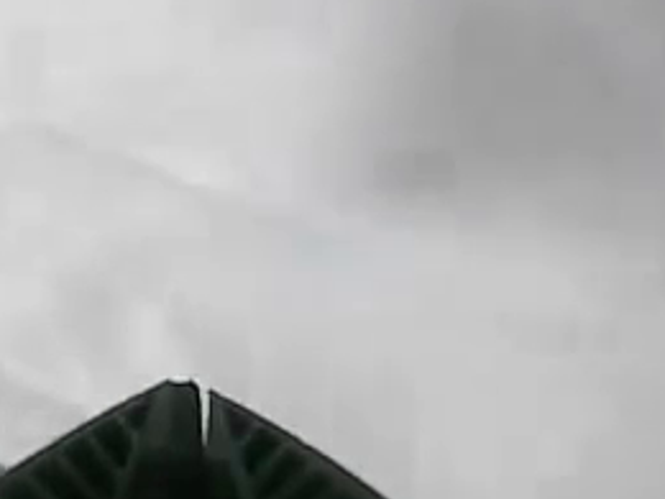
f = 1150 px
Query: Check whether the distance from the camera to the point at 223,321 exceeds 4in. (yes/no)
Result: Yes
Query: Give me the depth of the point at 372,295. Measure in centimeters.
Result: 17.2
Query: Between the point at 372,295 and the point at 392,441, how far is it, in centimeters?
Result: 2.6
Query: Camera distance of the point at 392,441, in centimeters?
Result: 18.2
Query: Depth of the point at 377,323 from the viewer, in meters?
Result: 0.174
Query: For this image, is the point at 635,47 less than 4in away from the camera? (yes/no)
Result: No
